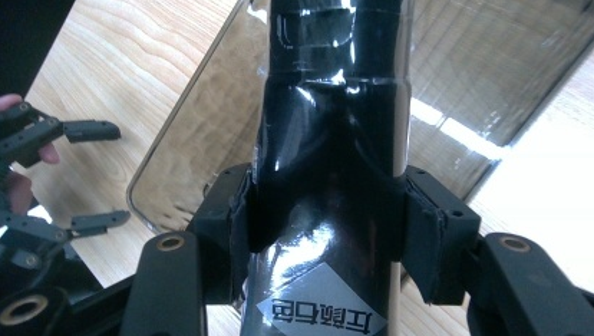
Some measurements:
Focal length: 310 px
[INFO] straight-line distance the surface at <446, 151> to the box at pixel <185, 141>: 17.2 cm
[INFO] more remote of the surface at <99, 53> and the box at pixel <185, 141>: the surface at <99, 53>
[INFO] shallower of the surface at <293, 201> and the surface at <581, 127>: the surface at <293, 201>
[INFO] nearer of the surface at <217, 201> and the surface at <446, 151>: the surface at <217, 201>
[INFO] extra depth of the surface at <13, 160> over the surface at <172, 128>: 3.9 cm
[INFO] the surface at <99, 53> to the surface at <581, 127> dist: 40.3 cm
